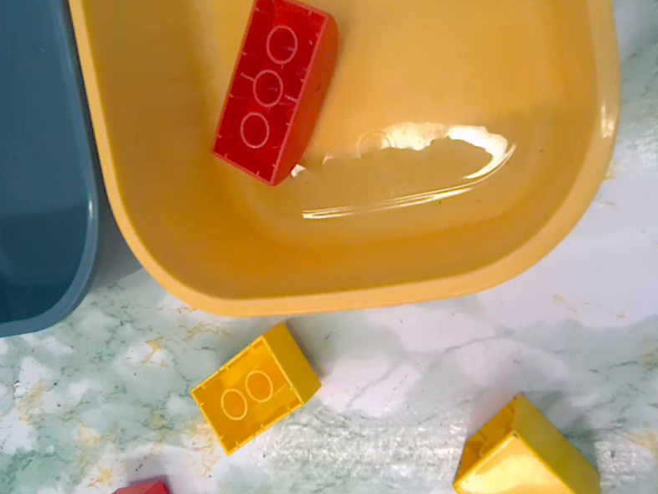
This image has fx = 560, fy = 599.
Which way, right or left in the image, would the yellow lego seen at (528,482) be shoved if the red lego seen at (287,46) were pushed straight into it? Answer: Right.
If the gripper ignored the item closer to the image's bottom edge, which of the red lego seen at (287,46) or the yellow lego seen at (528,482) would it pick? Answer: The red lego.
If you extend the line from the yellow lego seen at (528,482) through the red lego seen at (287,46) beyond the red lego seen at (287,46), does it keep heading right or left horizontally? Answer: Left.
